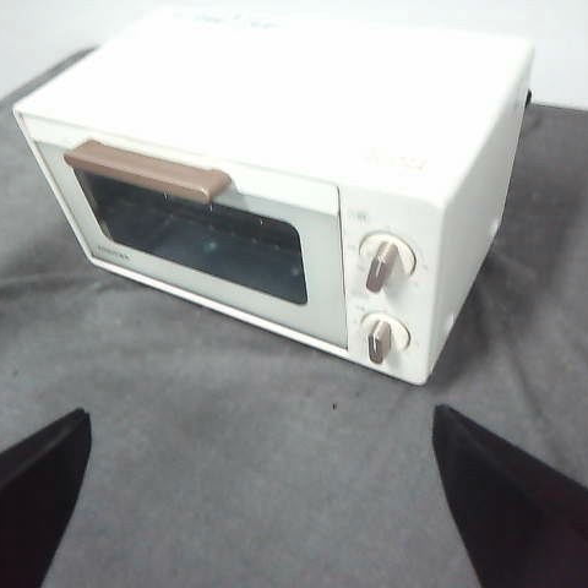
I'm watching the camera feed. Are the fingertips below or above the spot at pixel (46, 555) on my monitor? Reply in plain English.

In the photo, the fingertips are above the spot at pixel (46, 555).

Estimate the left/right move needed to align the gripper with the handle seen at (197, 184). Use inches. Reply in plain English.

The sideways correction needed to align the end effector with the handle seen at (197, 184) is 1.7 inches left.

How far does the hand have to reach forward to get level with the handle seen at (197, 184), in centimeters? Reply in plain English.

Moving straight along its axis, the tool tip reaches the level of the handle seen at (197, 184) after 27.0 centimeters.

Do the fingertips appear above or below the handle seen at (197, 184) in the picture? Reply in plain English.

The fingertips appear below the handle seen at (197, 184) in the picture.

